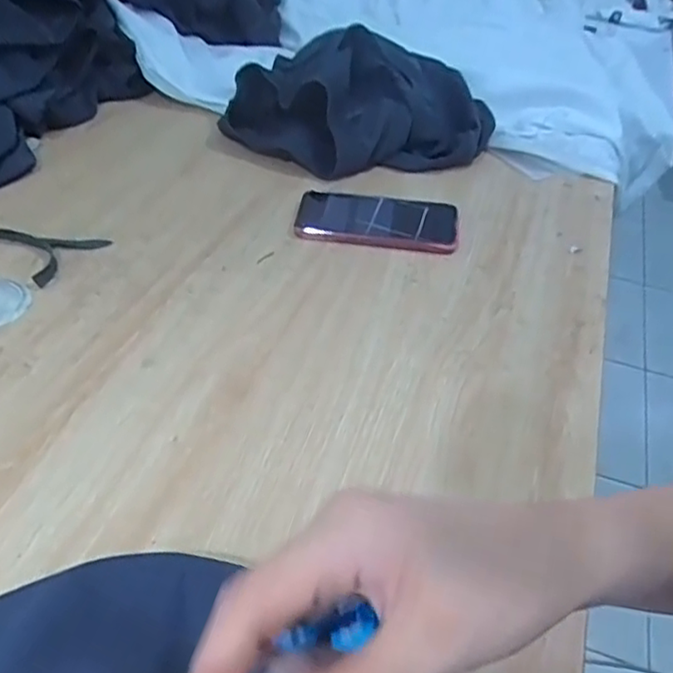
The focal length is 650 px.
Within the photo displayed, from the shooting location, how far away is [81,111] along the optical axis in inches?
31.75

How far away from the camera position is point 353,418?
18.70 inches

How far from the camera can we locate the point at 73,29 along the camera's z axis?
786 millimetres

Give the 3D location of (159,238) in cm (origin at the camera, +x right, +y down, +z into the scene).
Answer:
(-17.0, -9.4, 62.4)

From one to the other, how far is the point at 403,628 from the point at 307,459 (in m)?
0.26

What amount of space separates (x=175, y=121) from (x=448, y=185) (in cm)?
36.6

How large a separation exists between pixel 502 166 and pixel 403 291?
0.915 feet

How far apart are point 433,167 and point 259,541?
507 mm

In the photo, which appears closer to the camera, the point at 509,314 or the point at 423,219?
the point at 509,314

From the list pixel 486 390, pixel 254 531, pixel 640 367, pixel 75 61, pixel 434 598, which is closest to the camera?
pixel 434 598

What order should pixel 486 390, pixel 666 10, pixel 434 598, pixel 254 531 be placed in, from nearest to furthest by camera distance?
1. pixel 434 598
2. pixel 254 531
3. pixel 486 390
4. pixel 666 10

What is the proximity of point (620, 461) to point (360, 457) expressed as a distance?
1.25 metres

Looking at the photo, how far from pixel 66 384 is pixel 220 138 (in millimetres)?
416

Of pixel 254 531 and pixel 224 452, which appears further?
pixel 224 452

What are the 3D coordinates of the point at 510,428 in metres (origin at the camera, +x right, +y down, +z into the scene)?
(0.128, 0.067, 0.480)

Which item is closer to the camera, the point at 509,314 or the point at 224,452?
the point at 224,452

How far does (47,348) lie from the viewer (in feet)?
1.67

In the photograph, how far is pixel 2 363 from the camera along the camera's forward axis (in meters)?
0.49

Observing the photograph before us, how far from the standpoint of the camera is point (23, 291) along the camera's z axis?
1.830 feet

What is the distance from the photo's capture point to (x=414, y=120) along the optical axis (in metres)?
0.75

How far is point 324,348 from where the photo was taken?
52.5 cm

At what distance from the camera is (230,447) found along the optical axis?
44.9 centimetres

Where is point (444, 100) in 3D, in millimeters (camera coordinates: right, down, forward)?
(131, -286, 787)
